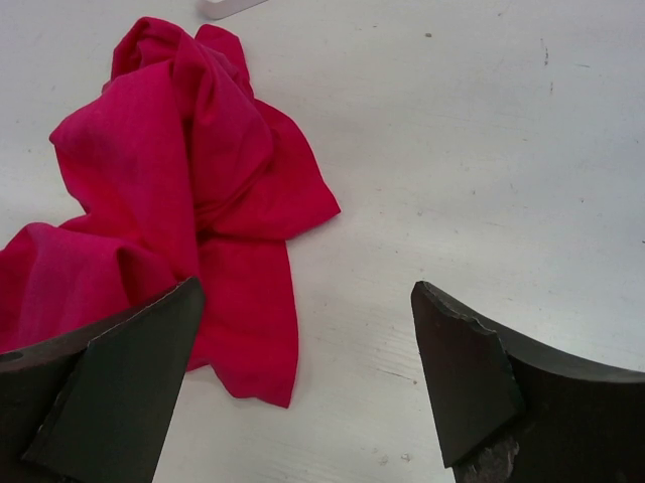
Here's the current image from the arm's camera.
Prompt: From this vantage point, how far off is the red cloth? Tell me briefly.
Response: Around 10.0 in.

